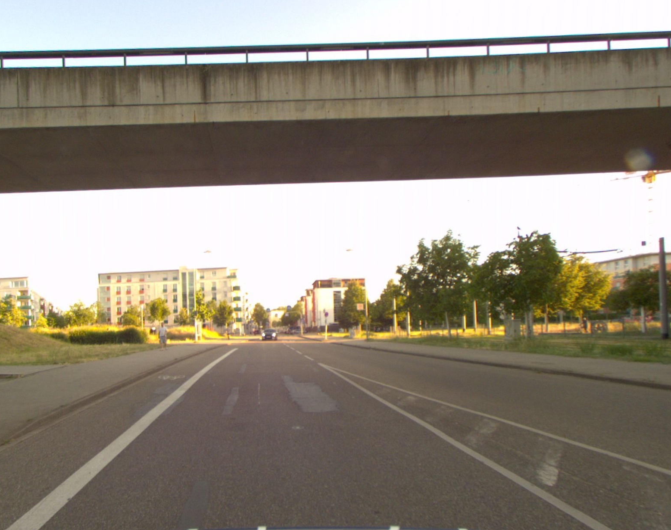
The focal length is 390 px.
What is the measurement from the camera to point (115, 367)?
42.5 ft

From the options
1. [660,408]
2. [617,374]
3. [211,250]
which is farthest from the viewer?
[211,250]

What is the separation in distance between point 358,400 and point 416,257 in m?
22.3

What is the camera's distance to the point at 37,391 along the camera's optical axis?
813cm

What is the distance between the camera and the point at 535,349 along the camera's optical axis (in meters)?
18.7

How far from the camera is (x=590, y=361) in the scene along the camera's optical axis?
51.0 ft

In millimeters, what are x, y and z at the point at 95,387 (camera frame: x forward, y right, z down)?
(8780, -6152, 3048)

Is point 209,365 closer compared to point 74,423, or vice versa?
point 74,423

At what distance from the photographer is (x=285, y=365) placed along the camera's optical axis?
15253 mm

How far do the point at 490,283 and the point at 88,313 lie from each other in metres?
65.0

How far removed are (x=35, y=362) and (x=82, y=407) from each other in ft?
36.6

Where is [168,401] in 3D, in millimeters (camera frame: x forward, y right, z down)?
(7792, -3666, 2956)

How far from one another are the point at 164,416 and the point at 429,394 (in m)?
6.05

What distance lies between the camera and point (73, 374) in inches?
432

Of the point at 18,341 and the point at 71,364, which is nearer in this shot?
the point at 71,364

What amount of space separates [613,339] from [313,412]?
99.1 feet

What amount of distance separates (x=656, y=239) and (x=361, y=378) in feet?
75.7

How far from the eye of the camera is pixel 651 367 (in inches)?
540

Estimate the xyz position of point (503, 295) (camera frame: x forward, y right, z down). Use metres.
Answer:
(22.76, 8.57, 1.82)

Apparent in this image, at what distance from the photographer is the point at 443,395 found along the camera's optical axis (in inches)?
358

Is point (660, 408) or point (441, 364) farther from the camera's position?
point (441, 364)

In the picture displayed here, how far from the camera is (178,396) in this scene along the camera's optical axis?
839cm

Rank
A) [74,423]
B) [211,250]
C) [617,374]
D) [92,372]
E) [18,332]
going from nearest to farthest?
[74,423], [92,372], [617,374], [18,332], [211,250]
